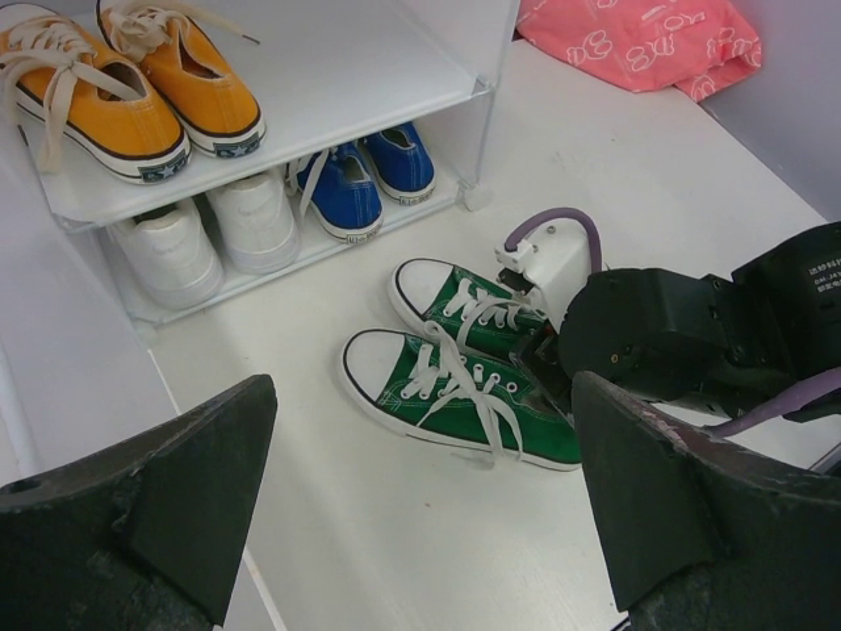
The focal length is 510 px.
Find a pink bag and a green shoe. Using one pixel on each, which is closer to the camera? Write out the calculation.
Pink bag: pixel (699, 46), depth ≈ 74.2 cm
Green shoe: pixel (430, 393), depth ≈ 46.7 cm
Comparison: 46.7 < 74.2
Closer to the camera: green shoe
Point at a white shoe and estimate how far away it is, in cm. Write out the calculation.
Location: (174, 259)
Opposite edges: (135, 273), (209, 240)
Span in pixels = √((209 - 135)² + (273 - 240)²) = 81 px
True span ≈ 7.2 cm
Distance = focal length · true span / span in pixels = 510 · 7.2 / 81 = 45.3 cm
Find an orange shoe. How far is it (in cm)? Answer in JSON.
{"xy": [155, 33], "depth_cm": 41.9}
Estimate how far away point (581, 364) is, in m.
0.260
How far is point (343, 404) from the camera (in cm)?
49.7
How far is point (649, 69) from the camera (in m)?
0.763
